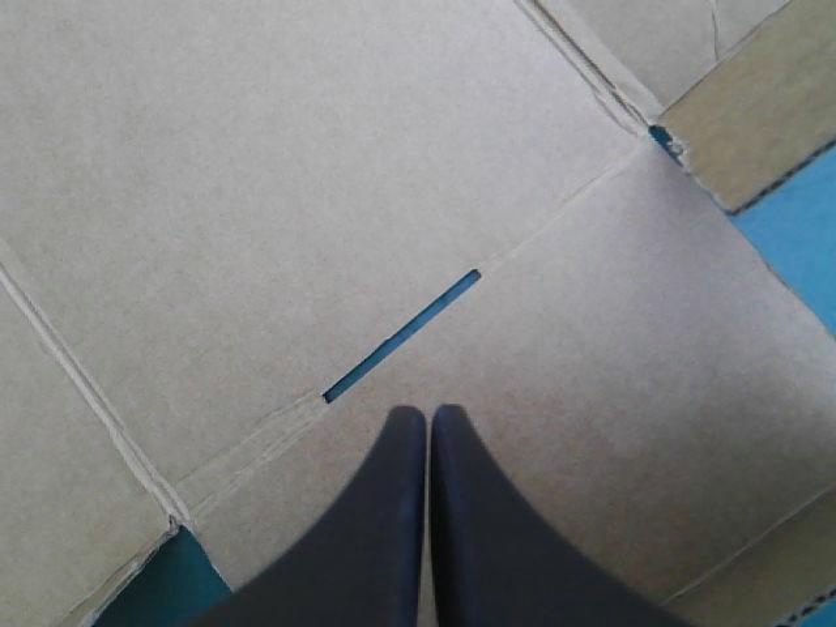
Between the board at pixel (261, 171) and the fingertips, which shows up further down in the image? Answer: The fingertips.
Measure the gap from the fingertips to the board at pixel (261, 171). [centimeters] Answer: About 11.2 cm.
